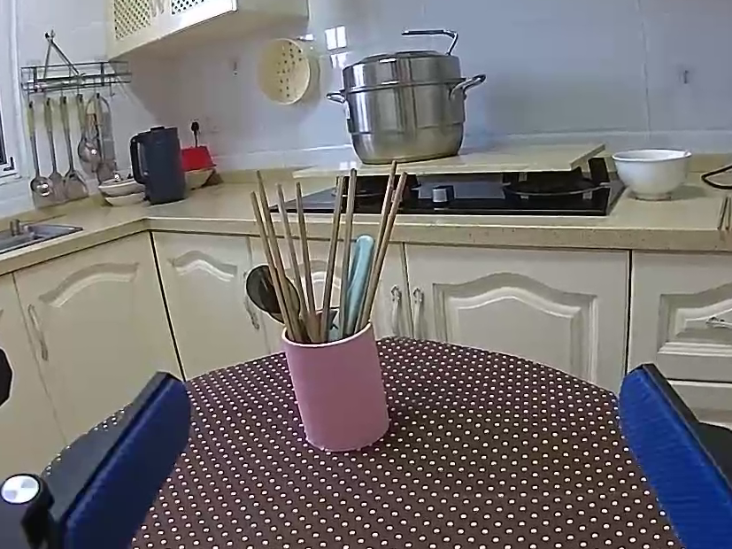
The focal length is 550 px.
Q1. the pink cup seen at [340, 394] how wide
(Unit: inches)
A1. approx. 3.0 inches

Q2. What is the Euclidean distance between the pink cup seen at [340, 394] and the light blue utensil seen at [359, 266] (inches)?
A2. approx. 4.7 inches

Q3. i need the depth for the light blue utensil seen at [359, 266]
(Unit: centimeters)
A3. approx. 50.0 centimeters

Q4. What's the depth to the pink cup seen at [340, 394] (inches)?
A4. approx. 17.5 inches

